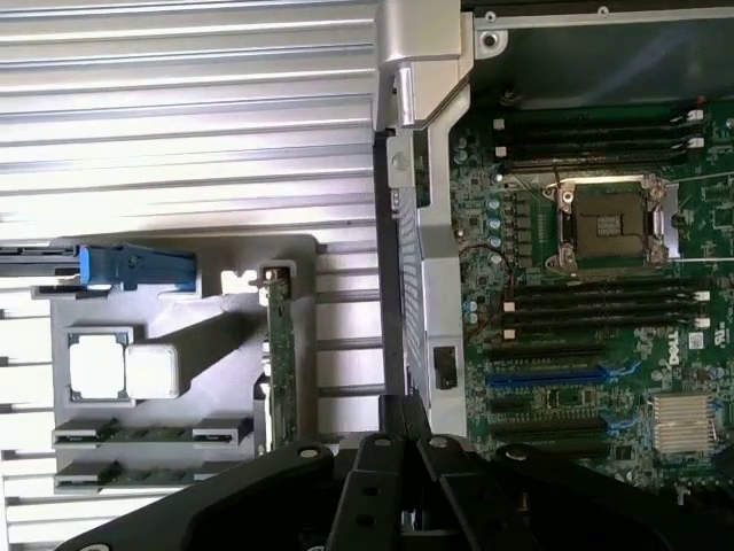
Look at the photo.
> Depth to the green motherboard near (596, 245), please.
35.0 centimetres
